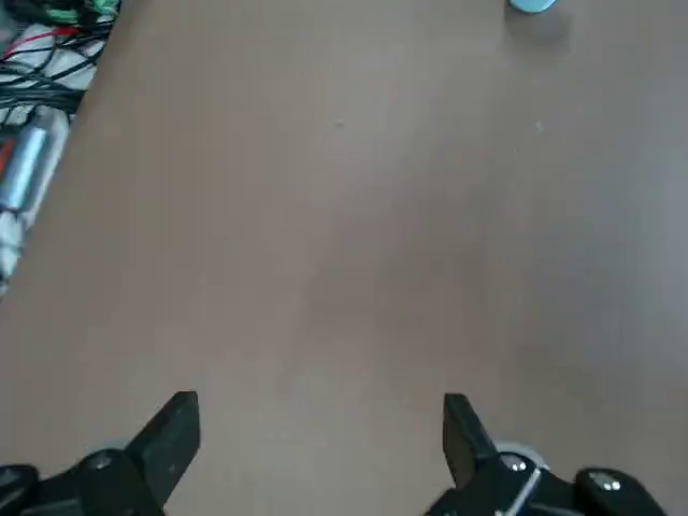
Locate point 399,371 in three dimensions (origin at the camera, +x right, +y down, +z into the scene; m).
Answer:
(0.054, 0.109, 0.423)

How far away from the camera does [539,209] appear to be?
1.473 feet

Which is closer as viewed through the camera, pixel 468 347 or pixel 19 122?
pixel 468 347

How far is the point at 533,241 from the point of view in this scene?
44.3 centimetres

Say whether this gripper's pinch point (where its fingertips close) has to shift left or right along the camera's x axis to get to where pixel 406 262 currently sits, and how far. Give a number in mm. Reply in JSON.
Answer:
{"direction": "right", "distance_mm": 73}

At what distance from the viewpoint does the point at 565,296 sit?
0.432 meters

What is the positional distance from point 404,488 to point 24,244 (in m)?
0.482

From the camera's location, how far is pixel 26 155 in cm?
47.0

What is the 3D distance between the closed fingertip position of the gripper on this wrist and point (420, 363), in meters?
0.286

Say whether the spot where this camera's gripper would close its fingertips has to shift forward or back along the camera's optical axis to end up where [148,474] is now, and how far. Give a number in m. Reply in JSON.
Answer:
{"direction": "back", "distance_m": 0.049}

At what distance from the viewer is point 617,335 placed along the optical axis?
1.390 ft

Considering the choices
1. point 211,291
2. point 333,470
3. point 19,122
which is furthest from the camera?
point 19,122

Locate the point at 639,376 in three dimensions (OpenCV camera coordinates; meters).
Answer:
(0.295, 0.114, 0.416)

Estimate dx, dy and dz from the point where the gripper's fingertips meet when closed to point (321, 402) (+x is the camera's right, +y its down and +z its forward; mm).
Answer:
(-16, 89, 264)

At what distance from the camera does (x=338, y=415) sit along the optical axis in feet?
1.369

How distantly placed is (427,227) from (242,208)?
7.96 inches

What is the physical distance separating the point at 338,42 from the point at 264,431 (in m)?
0.442

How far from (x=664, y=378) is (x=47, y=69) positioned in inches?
30.38

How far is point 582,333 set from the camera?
425 millimetres

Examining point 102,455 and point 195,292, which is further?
point 195,292

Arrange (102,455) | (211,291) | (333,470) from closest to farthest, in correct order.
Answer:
(102,455)
(333,470)
(211,291)

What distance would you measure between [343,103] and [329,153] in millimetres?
62

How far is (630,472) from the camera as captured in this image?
40.1cm

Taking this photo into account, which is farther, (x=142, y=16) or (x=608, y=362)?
(x=142, y=16)

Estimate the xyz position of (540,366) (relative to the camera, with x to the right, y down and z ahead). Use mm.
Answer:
(197, 104, 421)

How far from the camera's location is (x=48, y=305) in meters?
0.445

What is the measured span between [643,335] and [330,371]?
322 mm
